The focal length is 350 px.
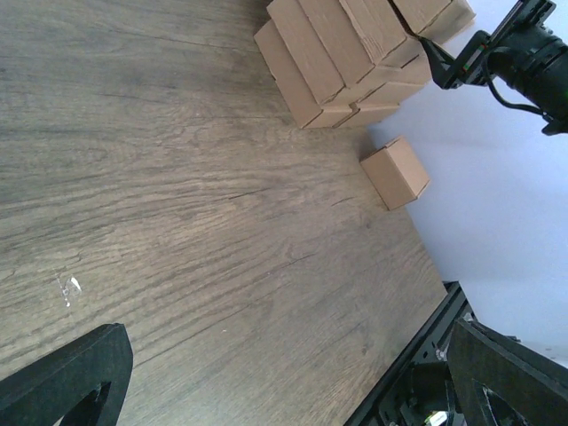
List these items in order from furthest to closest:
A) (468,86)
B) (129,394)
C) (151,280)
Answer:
(468,86) → (151,280) → (129,394)

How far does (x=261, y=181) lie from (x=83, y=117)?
0.217 metres

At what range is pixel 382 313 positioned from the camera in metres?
0.537

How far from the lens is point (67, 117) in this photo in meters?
0.330

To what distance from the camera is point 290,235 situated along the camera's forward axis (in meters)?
0.468

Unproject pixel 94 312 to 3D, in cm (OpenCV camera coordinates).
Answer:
(-15.9, 8.0, 28.3)

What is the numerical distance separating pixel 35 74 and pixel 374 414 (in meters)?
0.534

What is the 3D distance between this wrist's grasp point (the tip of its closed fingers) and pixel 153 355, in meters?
0.252

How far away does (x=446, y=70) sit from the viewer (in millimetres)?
420

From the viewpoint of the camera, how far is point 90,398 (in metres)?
0.081

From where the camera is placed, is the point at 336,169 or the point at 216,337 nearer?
the point at 216,337

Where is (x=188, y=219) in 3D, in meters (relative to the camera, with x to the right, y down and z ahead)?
(-0.107, 0.004, 0.375)

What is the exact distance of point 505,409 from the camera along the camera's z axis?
7.8 centimetres

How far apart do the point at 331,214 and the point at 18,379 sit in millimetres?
498

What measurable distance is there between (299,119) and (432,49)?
0.718 ft

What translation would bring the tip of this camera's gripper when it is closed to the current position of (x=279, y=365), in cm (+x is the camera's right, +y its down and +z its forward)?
(-1.0, 12.9, 28.5)

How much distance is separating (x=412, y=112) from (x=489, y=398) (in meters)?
0.737

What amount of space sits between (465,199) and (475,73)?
1.175ft

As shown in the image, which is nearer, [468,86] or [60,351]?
[60,351]

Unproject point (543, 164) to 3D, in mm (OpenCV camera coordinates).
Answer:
(453, -91, 608)

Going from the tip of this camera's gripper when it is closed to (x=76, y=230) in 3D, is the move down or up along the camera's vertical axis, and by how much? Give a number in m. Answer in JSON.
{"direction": "up", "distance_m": 0.022}

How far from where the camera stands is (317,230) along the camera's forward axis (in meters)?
0.508

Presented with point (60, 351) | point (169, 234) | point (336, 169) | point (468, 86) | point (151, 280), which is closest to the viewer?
point (60, 351)

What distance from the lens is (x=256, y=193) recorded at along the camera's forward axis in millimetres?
456

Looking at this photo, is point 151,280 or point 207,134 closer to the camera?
point 151,280

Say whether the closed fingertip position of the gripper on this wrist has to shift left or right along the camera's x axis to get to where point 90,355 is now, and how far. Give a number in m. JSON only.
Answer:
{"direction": "left", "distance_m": 0.044}

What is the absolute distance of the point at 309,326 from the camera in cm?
42.9
